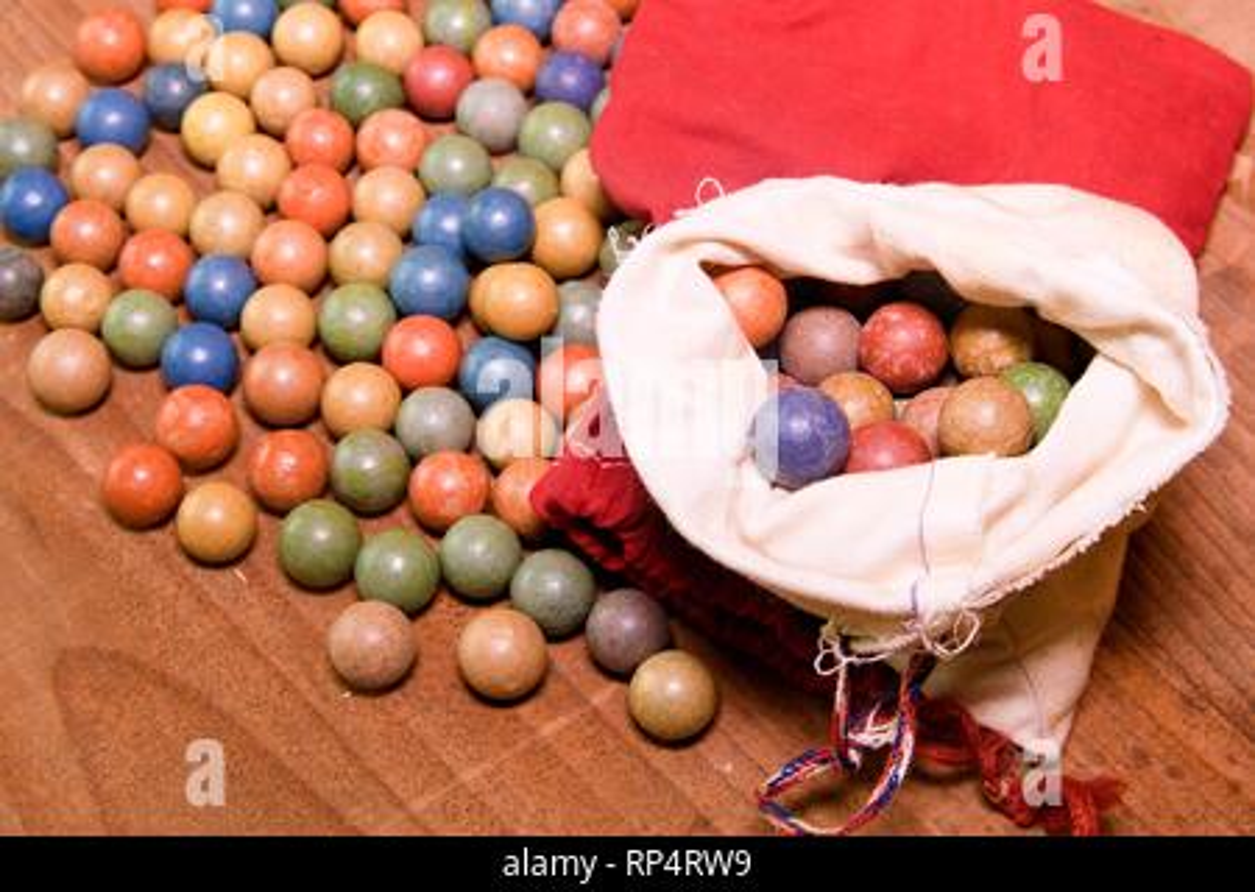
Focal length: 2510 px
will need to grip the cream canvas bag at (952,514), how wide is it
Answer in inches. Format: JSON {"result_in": 3.9}
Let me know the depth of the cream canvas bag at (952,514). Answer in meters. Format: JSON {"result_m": 0.418}
